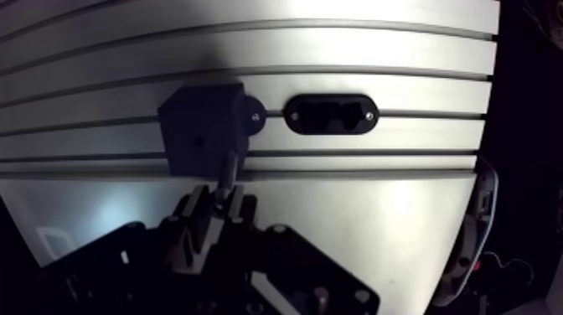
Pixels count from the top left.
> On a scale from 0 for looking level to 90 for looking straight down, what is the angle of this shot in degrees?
64 deg
